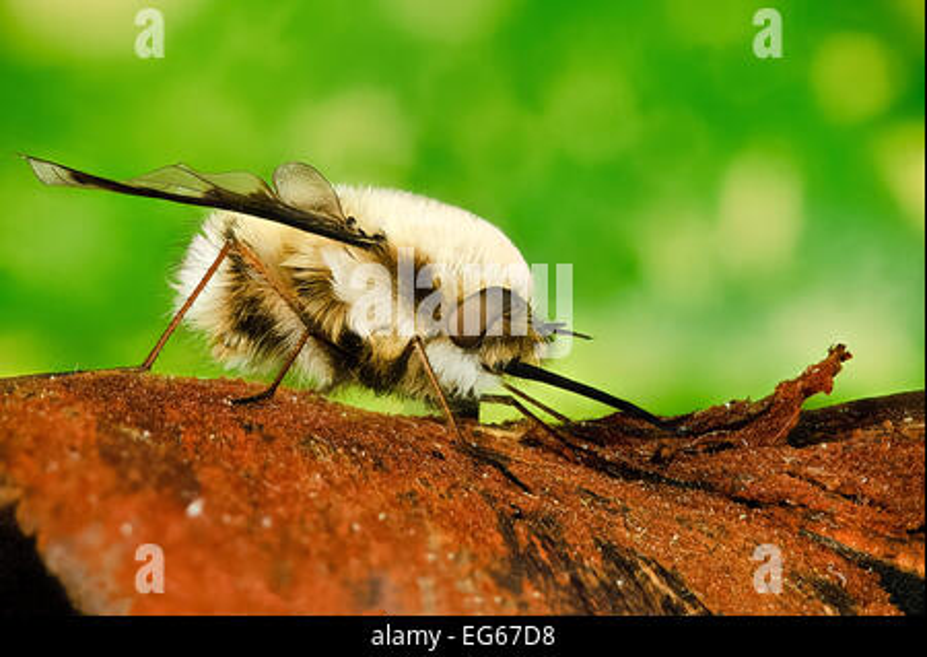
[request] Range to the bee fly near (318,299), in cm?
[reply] I'd say 4 cm.
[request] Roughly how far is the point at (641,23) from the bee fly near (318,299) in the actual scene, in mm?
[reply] roughly 19 mm
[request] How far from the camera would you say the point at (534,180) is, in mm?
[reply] It's roughly 51 mm from the lens.
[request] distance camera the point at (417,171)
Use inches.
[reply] Maybe 2 in.
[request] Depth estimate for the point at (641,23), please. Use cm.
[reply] The depth is 5 cm.
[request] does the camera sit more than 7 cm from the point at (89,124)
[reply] nope
